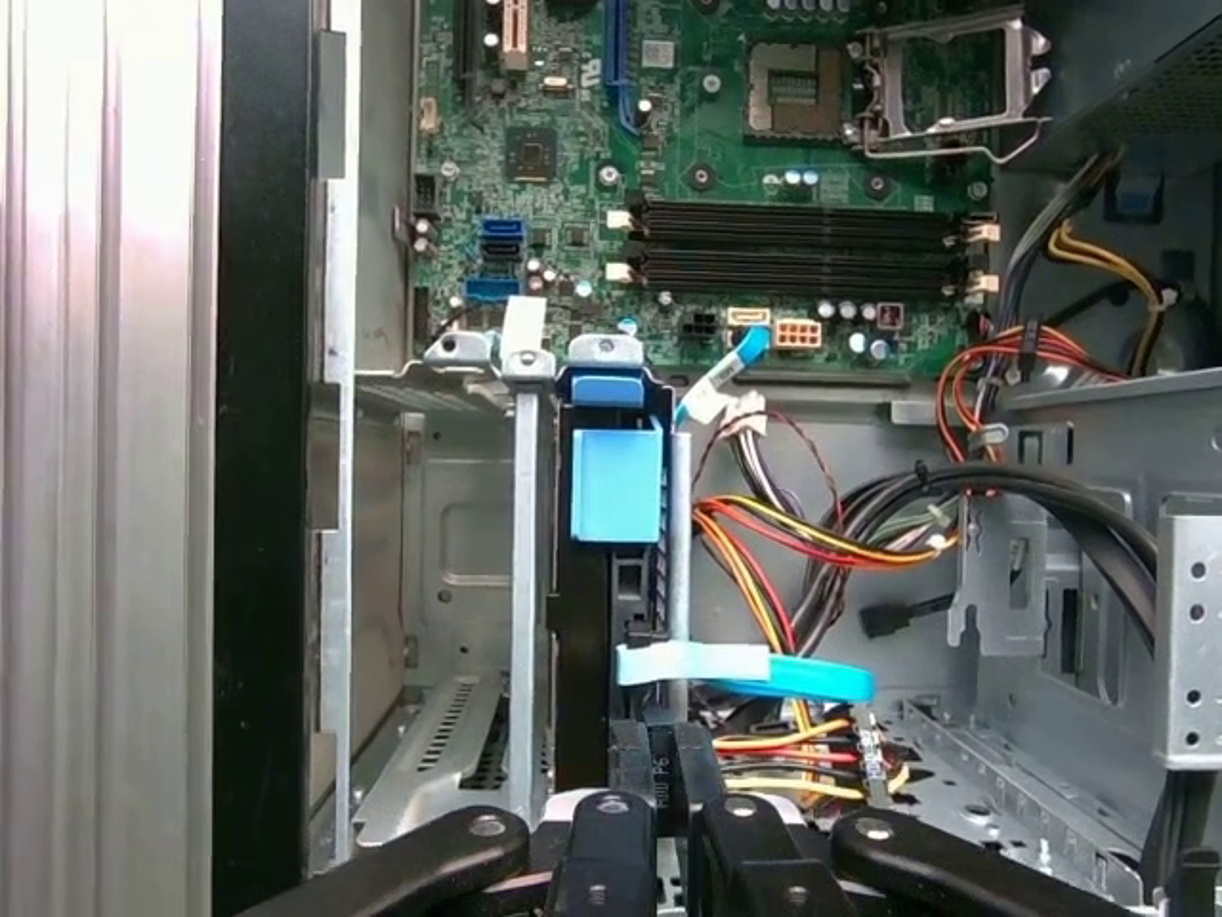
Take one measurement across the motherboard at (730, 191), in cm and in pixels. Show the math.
Actual size ~ 24.2 cm
Opposite edges: (415, 191), (988, 191)
Size in pixels = 988 - 415 = 573 px
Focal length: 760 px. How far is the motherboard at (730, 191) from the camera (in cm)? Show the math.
Depth = focal length * actual size / size in pixels = 760 * 24.2 / 573 = 32.1 cm
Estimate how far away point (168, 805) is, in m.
0.333
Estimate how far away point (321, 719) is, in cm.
16.5
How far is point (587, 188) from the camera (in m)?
0.316
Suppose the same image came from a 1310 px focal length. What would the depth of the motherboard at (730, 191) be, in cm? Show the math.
Depth = focal length * actual size / size in pixels = 1310 * 24.2 / 573 = 55.3 cm
